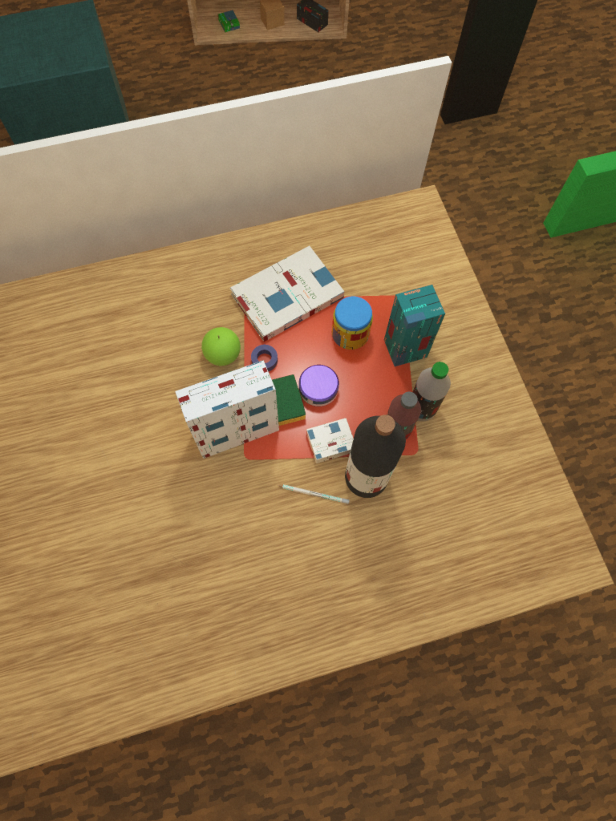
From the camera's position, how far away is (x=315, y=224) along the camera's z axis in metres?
1.542

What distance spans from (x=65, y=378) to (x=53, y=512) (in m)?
0.292

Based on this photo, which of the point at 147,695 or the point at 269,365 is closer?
the point at 147,695

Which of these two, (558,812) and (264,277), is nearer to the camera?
(264,277)

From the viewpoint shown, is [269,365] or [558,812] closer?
[269,365]

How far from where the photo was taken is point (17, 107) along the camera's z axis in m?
2.194

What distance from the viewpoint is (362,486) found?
4.015 feet

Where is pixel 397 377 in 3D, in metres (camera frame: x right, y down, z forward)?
(0.193, -0.072, 1.394)

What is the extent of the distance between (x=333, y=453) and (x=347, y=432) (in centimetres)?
5.4

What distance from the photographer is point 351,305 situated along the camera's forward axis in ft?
4.420

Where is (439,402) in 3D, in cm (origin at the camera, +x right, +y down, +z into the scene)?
(25.7, -1.7, 126.5)

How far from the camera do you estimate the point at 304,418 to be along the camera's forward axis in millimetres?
1347

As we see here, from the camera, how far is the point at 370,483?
1.195 m

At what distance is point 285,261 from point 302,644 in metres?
0.820

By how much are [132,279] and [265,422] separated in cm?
49.9

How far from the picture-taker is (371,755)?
1.808 metres

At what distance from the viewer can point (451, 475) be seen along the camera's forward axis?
1.317 m

